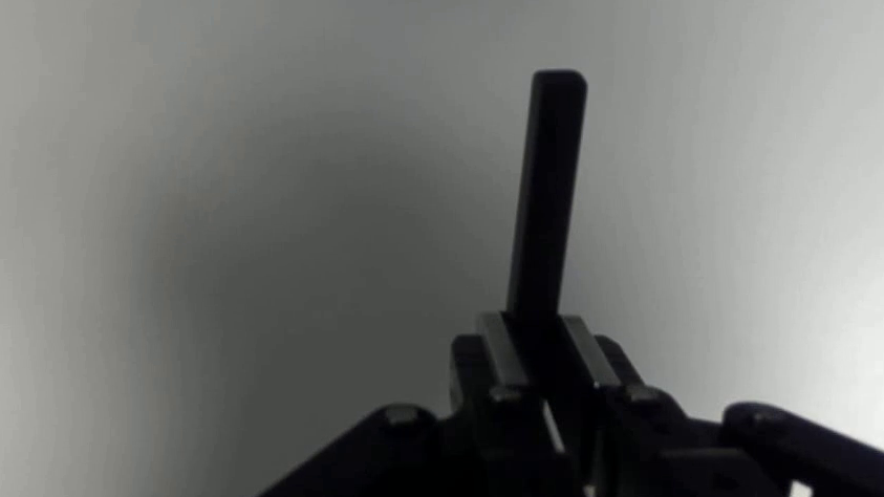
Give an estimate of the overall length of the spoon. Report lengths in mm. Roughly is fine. approx. 55 mm
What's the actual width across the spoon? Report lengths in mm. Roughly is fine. approx. 11 mm
